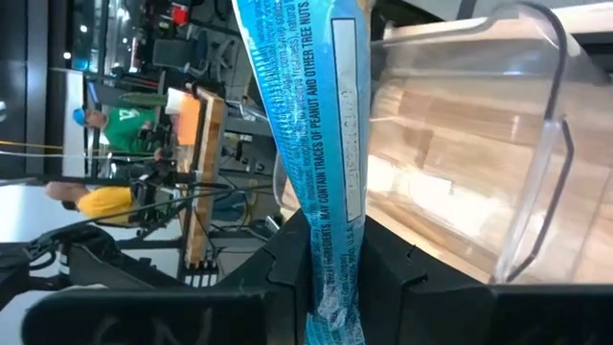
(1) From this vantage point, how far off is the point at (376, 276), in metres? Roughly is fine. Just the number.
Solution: 0.07
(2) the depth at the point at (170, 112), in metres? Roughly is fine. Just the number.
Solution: 1.80
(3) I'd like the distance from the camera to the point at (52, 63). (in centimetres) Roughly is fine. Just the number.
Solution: 388
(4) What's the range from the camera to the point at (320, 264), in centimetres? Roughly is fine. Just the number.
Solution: 8
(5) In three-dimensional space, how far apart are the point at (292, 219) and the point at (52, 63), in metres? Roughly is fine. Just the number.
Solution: 5.12
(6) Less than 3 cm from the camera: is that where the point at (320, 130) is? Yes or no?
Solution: no
